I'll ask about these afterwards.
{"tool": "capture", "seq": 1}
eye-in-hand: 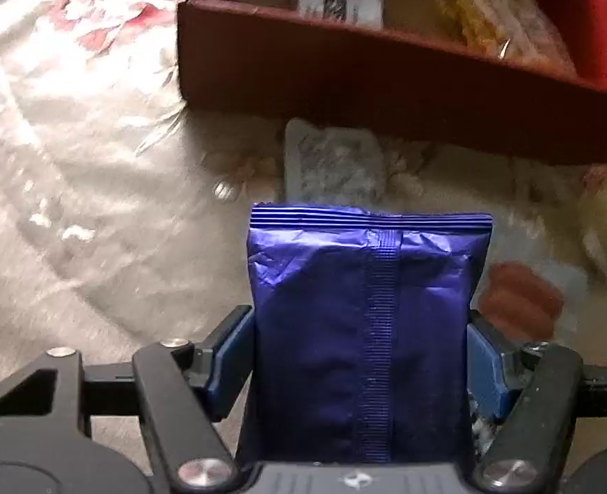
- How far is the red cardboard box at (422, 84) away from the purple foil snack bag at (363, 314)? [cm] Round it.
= 15
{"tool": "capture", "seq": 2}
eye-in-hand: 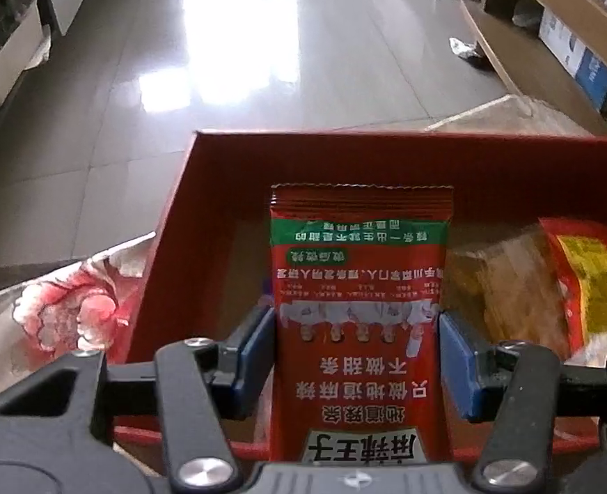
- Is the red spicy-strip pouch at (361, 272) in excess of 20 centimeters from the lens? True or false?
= false
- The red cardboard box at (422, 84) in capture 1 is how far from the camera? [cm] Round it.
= 24
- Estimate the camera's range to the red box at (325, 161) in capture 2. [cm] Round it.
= 30
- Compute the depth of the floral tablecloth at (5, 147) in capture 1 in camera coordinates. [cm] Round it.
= 24
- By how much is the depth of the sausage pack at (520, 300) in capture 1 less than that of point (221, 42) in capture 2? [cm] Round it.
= 84
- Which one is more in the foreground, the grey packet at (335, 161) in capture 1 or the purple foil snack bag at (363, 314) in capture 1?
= purple foil snack bag
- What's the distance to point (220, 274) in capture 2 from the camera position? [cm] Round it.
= 31
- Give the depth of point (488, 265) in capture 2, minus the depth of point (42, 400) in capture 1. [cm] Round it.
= 18
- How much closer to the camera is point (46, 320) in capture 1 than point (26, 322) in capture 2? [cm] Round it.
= 9
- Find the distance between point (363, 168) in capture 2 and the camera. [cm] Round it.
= 30
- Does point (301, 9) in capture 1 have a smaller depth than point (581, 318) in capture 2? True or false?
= false
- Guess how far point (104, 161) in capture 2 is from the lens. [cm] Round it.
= 82
